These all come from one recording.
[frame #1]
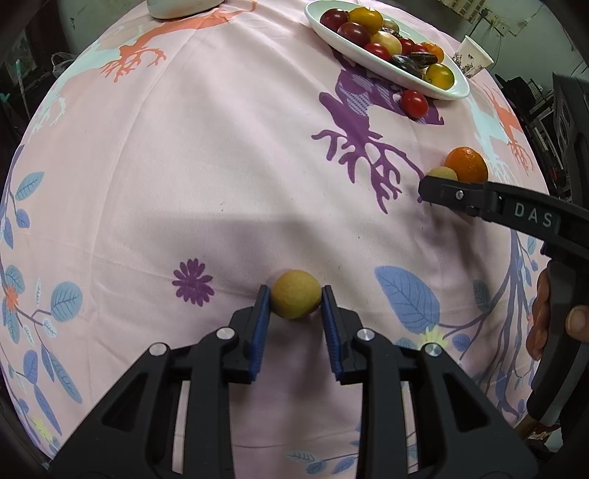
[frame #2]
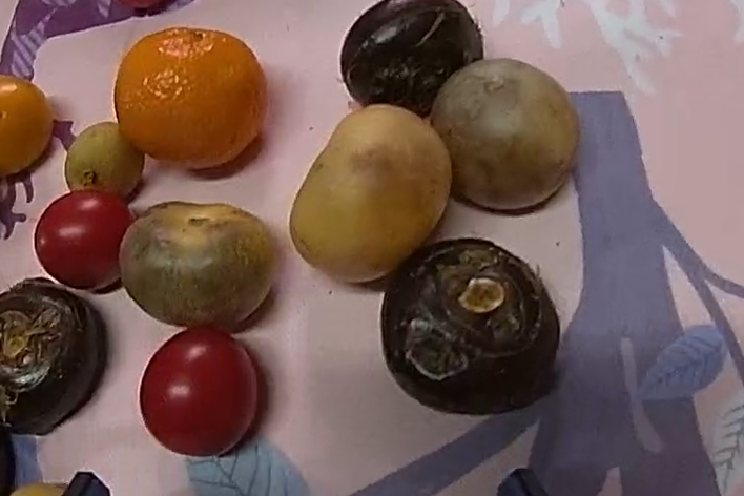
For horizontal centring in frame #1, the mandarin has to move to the left.
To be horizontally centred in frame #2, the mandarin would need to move right.
